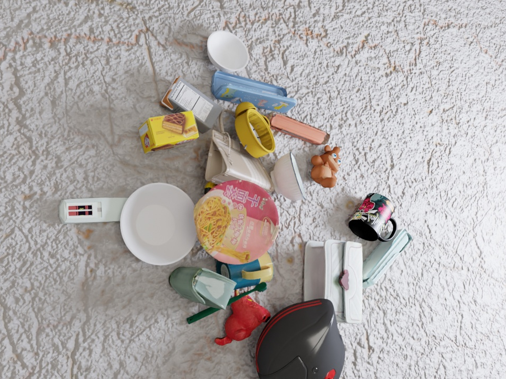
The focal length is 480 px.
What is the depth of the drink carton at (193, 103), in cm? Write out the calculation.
Edges: (168, 89), (215, 122)
Physical size parallel to the image plane ~ 13.0 cm
Size in the image = sqrt((215 - 168)**2 + (122 - 89)**2) = 57 px
Depth = focal length * physical size / size in the image = 480 * 13.0 / 57 = 109.5 cm
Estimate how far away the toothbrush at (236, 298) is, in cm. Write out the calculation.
Edges: (187, 320), (267, 284)
Physical size parallel to the image plane ~ 19.1 cm
Size in the image = sqrt((267 - 187)**2 + (320 - 284)**2) = 88 px
Depth = focal length * physical size / size in the image = 480 * 19.1 / 88 = 104.2 cm
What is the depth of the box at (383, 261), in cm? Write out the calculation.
Edges: (406, 230), (362, 283)
Physical size parallel to the image plane ~ 18.0 cm
Size in the image = sqrt((406 - 362)**2 + (283 - 230)**2) = 69 px
Depth = focal length * physical size / size in the image = 480 * 18.0 / 69 = 125.2 cm
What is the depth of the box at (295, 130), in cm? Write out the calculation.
Edges: (268, 117), (328, 140)
Physical size parallel to the image plane ~ 16.4 cm
Size in the image = sqrt((328 - 268)**2 + (140 - 117)**2) = 64 px
Depth = focal length * physical size / size in the image = 480 * 16.4 / 64 = 123.0 cm
